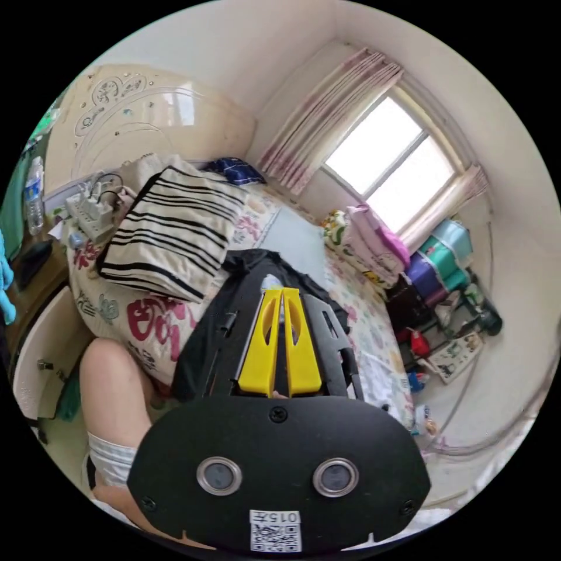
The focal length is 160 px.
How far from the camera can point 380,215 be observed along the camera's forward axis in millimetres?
2295

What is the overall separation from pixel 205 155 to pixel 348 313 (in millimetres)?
1981

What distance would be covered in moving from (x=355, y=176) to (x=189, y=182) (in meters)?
2.488

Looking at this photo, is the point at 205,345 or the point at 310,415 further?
the point at 205,345

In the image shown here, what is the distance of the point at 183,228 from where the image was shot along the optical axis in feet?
1.280

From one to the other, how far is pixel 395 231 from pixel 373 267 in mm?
1332

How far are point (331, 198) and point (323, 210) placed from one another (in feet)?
0.679

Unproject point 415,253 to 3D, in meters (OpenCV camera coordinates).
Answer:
(2.050, -0.500, 2.026)

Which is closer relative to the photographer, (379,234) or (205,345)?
(205,345)

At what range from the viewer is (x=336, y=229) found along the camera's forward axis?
5.414 ft

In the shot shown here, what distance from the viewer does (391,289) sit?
2028mm

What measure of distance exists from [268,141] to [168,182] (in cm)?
207.9

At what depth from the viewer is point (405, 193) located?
1971 millimetres

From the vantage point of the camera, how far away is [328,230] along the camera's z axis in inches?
72.65

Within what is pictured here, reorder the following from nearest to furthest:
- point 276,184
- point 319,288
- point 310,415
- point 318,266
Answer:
point 310,415, point 319,288, point 318,266, point 276,184

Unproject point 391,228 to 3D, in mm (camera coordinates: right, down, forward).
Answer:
(1866, -992, 2346)

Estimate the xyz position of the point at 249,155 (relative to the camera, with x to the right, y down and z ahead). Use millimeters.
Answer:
(-475, -1883, 1890)

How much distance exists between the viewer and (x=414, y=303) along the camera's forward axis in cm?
197.6

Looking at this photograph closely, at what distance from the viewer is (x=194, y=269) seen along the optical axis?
39.7 centimetres

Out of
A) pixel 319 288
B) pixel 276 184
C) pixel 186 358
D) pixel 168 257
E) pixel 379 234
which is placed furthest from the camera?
pixel 276 184

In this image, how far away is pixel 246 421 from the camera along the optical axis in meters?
0.044

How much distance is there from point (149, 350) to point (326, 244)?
5.859 feet

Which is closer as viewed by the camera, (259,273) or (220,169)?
(259,273)
